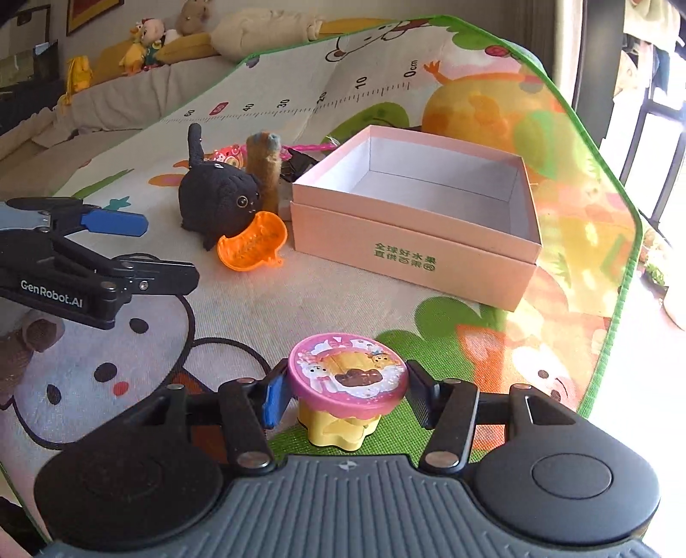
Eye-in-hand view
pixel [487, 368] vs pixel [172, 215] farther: Pixel [172, 215].
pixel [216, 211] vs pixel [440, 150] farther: Pixel [440, 150].
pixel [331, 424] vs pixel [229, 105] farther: Pixel [229, 105].
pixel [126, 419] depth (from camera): 6 centimetres.
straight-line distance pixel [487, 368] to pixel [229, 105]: 80 centimetres.
